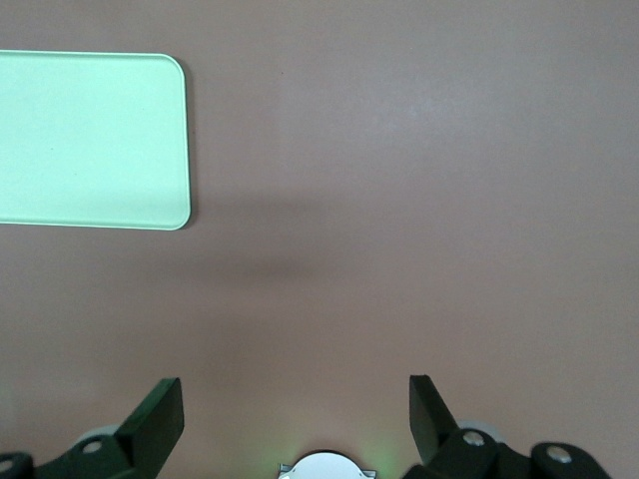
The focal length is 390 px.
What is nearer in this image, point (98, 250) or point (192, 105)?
point (192, 105)

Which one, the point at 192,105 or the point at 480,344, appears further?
the point at 480,344

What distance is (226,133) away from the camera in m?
0.595

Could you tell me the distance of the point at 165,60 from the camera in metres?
0.570

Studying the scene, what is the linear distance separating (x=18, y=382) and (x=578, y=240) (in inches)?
40.06

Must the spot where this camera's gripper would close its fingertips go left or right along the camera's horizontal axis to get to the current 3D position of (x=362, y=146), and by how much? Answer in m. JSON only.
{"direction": "right", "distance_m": 0.073}

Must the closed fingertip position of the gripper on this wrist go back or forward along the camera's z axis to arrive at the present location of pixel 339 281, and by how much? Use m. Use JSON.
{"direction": "forward", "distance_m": 0.476}

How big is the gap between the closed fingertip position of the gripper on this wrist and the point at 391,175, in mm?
476

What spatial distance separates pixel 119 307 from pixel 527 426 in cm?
75.4

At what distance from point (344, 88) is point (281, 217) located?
218mm

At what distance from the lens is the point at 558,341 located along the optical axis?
2.109 feet

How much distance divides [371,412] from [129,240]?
51.8 centimetres

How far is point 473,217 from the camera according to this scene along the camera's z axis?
0.603 meters

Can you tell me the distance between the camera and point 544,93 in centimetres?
55.6

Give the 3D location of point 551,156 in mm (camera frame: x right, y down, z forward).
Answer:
(345, -128, 575)

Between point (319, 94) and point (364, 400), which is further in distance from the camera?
point (364, 400)

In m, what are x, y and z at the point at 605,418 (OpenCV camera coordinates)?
(0.497, 0.311, 0.671)

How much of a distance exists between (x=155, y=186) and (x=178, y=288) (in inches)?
6.94

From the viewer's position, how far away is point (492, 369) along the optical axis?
661 millimetres

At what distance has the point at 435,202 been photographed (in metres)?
0.601

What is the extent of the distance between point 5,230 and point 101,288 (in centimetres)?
18.6

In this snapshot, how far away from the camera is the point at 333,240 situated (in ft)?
2.047

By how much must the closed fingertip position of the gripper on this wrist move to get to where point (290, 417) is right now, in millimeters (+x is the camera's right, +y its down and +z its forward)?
(-48, 264, 542)

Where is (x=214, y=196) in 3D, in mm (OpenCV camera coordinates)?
(-172, -72, 618)

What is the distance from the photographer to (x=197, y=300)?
0.662 metres
